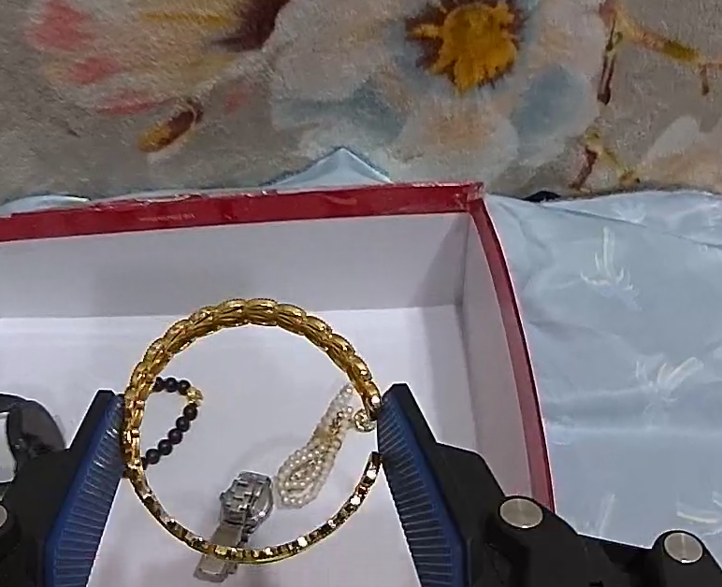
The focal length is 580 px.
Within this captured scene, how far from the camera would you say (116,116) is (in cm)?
33.9

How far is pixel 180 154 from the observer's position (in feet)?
1.22

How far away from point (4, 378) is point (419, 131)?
31.5 centimetres

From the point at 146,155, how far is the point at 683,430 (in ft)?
1.27

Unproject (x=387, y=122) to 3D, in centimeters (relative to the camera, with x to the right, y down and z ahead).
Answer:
(1.9, -10.8, 36.0)

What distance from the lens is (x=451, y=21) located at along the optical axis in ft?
0.98

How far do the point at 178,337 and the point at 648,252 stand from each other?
1.060 ft

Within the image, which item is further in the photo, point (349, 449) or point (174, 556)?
point (349, 449)

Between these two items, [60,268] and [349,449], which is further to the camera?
[60,268]

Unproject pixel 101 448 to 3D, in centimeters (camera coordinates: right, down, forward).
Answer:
(-4.6, 2.9, 9.6)

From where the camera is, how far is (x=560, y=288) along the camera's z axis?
34.1 centimetres

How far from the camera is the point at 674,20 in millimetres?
294

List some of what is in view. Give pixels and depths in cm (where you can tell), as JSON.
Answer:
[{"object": "red box", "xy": [204, 203], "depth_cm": 28.5}, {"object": "gold chain bangle", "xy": [251, 315]}]

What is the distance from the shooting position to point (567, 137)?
381mm

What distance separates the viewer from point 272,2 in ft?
0.94

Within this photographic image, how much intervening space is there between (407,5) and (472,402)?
21.6 centimetres

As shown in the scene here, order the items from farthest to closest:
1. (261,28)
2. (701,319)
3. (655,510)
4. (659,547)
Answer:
(701,319) → (261,28) → (655,510) → (659,547)

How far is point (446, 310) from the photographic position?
0.34m
